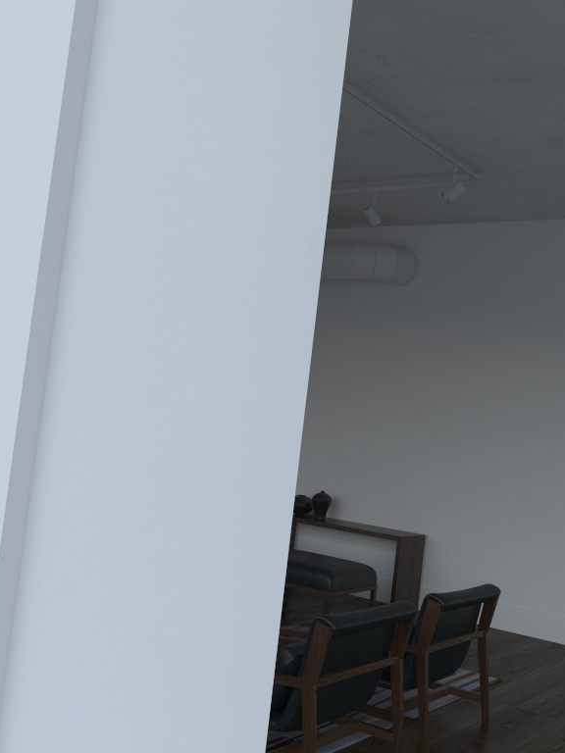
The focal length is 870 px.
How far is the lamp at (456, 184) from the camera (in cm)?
552.4
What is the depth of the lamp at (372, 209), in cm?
632.7
